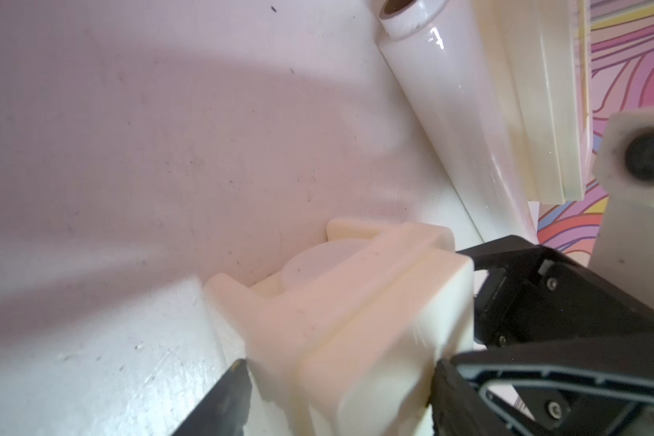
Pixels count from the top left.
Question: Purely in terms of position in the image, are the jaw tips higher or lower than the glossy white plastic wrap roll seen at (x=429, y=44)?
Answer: lower

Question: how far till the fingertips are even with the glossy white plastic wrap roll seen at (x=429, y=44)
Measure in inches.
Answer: 4.7 inches

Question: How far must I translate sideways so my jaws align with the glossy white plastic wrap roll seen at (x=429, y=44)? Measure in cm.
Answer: 5.4 centimeters to the right

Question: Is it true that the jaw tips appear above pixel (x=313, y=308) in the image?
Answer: no

